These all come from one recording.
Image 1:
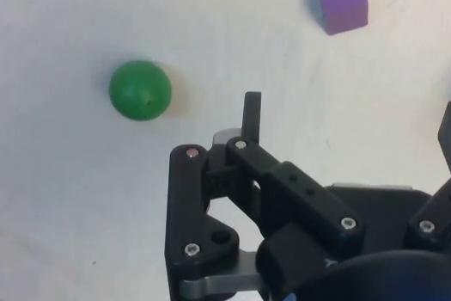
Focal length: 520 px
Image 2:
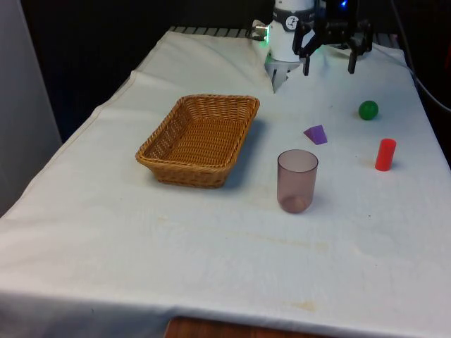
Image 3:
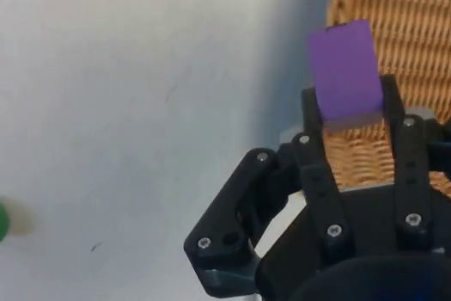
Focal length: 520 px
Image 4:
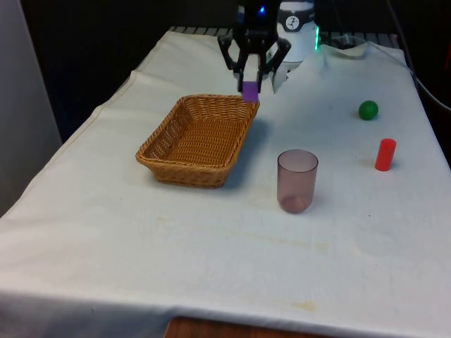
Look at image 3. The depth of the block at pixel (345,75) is 21 centimeters.
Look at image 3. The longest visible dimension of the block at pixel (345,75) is 4 centimeters.
